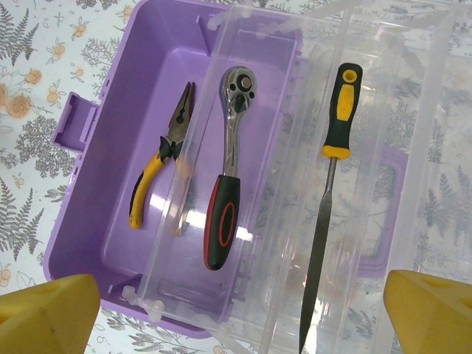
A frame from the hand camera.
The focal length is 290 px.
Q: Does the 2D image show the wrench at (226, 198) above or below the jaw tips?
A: above
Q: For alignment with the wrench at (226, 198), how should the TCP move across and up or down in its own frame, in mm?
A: left 9, then down 26
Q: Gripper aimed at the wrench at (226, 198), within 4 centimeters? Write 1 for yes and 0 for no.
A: 1
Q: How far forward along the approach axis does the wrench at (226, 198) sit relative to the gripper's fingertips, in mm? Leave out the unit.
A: 104
